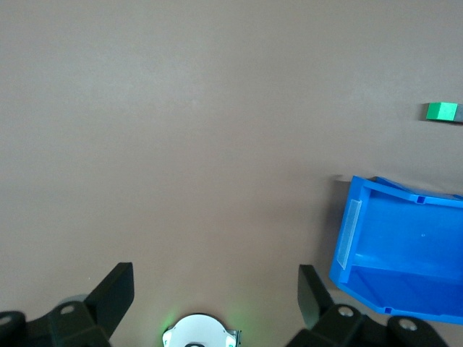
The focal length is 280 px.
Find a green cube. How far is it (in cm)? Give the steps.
Pixel: (441, 111)
Edges: (441, 120), (442, 102)
Apparent span = sqrt((442 - 441)^2 + (120 - 102)^2) = 18 px
Real span ≈ 3.6 cm
Distance from the camera = focal length * real span / apparent span = 280 * 3.6 / 18 = 56.0 cm
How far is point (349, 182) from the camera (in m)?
0.635
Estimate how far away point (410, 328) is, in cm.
9.3
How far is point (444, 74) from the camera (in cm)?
58.5
